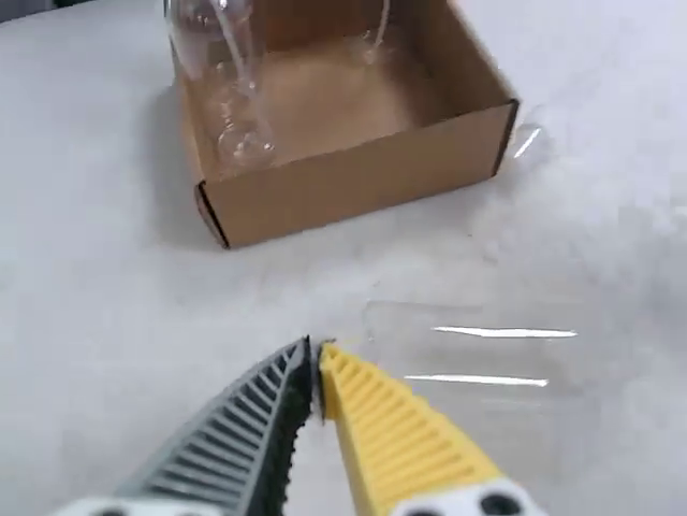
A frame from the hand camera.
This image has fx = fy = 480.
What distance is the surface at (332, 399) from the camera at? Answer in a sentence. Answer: The depth at the surface at (332, 399) is 12.0 centimeters.
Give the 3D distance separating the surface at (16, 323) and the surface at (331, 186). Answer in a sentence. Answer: The distance from the surface at (16, 323) to the surface at (331, 186) is 19.9 centimeters.
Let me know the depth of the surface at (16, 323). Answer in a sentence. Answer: The range from the camera to the surface at (16, 323) is 28.3 centimeters.
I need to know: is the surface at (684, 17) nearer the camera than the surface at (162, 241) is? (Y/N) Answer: N.
